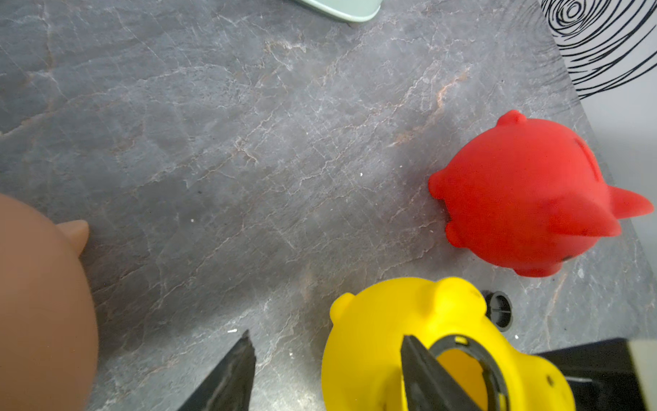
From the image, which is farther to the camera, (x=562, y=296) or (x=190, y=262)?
(x=562, y=296)

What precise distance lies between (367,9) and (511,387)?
272 mm

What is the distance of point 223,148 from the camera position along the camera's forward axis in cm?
17.5

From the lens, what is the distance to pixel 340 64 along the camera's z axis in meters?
0.233

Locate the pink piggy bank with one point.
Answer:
(31, 308)

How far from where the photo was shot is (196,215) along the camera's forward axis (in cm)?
16.0

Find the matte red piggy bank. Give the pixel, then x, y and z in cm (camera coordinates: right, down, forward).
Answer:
(522, 199), at (13.5, -0.4, 17.0)

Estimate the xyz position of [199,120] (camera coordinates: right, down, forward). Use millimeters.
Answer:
(-92, -57, 173)

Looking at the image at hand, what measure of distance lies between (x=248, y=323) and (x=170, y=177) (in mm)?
104

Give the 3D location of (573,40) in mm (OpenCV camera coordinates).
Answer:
(451, -285, 453)

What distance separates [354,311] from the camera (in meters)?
0.134

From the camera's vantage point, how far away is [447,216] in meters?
0.248

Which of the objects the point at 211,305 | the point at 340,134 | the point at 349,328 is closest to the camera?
the point at 349,328

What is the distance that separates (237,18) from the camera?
0.655ft

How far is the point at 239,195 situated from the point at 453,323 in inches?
5.81

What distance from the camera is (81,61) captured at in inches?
5.98

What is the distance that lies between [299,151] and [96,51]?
0.468 ft

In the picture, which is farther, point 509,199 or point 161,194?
point 509,199

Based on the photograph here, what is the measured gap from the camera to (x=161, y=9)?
0.583ft
